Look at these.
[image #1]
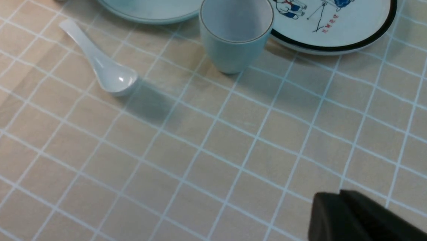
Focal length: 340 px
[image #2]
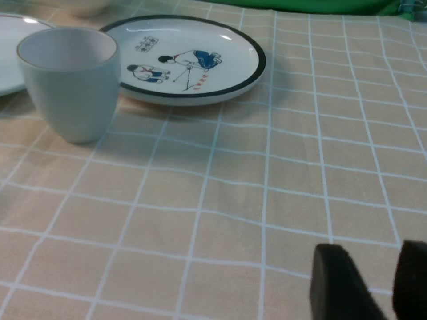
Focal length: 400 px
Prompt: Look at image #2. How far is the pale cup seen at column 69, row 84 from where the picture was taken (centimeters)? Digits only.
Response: 29.2

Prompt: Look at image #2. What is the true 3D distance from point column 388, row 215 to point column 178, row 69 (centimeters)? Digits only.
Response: 26.1

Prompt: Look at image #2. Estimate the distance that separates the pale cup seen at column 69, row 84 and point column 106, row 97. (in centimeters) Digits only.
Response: 3.2

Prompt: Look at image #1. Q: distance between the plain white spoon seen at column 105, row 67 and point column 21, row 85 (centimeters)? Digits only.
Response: 9.5

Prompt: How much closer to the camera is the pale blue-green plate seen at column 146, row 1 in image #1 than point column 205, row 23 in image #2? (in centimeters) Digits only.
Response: 7.6

